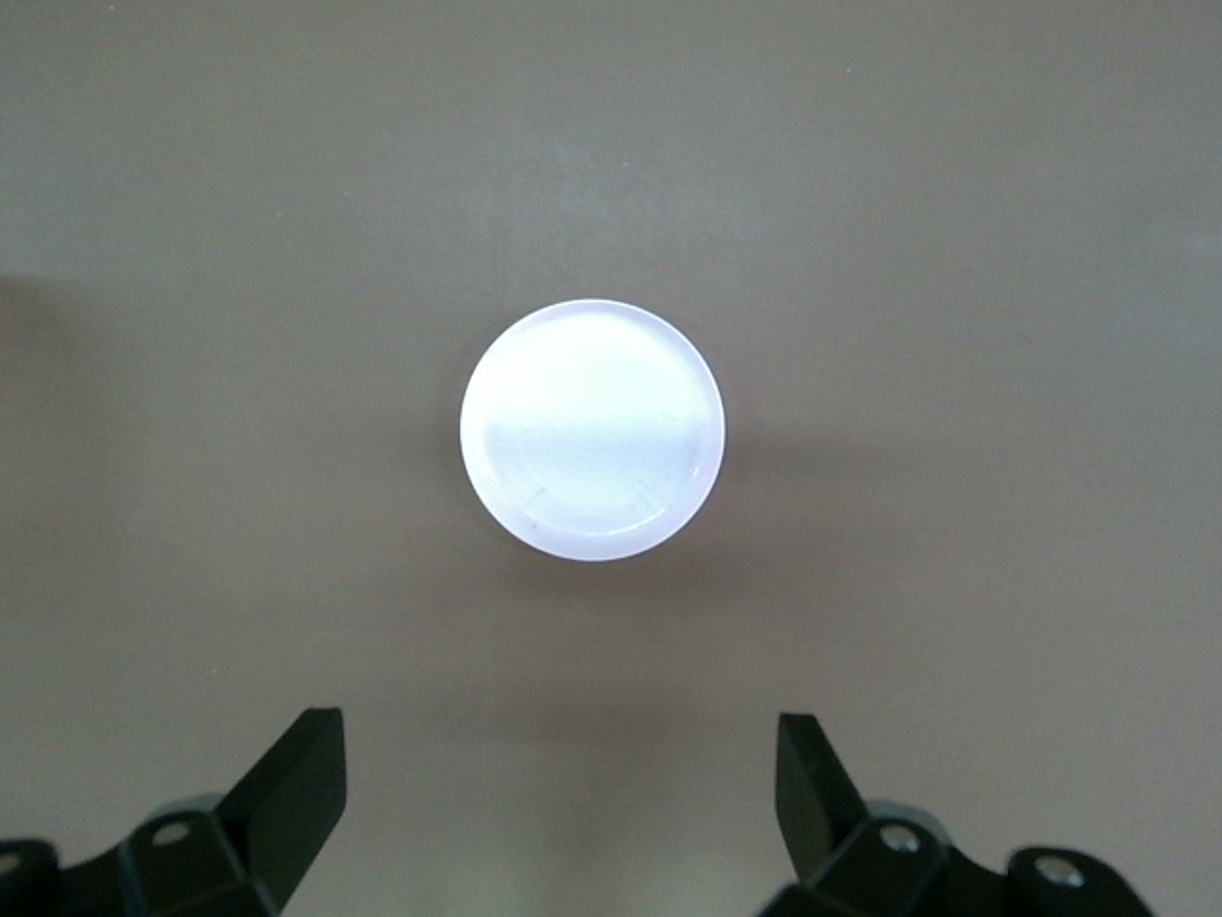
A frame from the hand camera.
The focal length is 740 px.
[request] Please check if the white plate's width goes beyond 0.11 m. (Y/N)
[reply] Y
